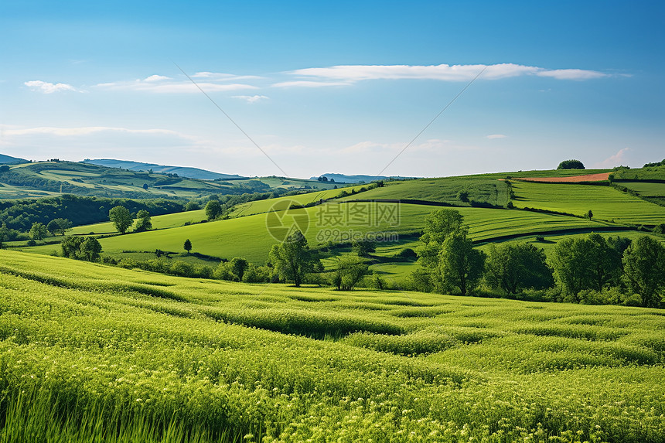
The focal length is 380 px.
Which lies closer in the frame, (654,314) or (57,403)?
(57,403)

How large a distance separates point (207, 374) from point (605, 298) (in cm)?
5394

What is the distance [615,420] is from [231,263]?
214 ft

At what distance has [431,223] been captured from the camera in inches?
2699

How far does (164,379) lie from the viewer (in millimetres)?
9992

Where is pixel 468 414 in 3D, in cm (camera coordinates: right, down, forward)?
(357, 505, 1004)

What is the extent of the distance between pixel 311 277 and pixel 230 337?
156 feet

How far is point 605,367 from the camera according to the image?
16891 mm

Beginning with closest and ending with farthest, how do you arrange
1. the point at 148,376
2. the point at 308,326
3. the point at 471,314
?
the point at 148,376 → the point at 308,326 → the point at 471,314

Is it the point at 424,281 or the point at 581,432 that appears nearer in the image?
the point at 581,432

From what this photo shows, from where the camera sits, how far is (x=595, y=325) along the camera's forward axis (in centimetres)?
2642

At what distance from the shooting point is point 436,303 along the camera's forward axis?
120 feet

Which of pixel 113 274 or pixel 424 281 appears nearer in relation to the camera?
pixel 113 274

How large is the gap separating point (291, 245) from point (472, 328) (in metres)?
39.0

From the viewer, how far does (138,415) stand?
835cm

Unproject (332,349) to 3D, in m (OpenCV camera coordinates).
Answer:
(-0.02, 5.32, 16.03)

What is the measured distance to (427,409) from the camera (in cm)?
1042

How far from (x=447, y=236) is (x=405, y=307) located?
32657 millimetres

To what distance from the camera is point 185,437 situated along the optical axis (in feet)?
26.8

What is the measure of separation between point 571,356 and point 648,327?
12.9 meters

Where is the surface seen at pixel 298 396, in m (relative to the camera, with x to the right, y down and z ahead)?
(-0.92, 4.79, 10.49)

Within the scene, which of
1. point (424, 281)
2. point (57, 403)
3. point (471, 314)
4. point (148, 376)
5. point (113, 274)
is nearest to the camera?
point (57, 403)

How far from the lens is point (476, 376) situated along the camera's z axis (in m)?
13.8
